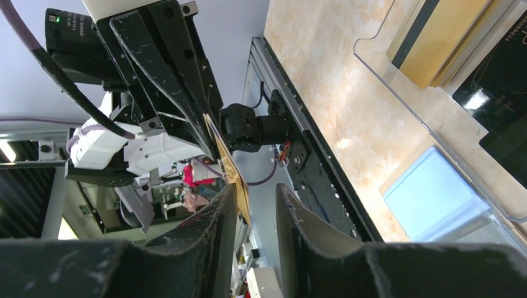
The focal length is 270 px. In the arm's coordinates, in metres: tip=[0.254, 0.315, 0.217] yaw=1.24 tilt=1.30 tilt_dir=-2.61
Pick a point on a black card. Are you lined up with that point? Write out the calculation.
Black card: pixel (491, 93)
Going straight down, the gripper lands at: (488, 160)
Gap right in the image ≈ -0.002 m
Gap up in the image ≈ 0.054 m
Image right, in the arm's axes = (cos(yaw), sin(yaw)) = (cos(1.24), sin(1.24)) = (0.325, 0.946)
Image up, in the arm's axes = (-sin(yaw), cos(yaw)) = (-0.946, 0.325)
Move = gap right * image right + gap up * image up = -0.002 * (0.325, 0.946) + 0.054 * (-0.946, 0.325) = (-0.052, 0.016) m
New position = tip + move = (0.254, 0.315) + (-0.052, 0.016) = (0.202, 0.331) m
Length of the move = sqrt((-0.052)^2 + 0.016^2) = 0.054 m
Lined up (within 0.02 m)? 0.054 >= 0.02, so no
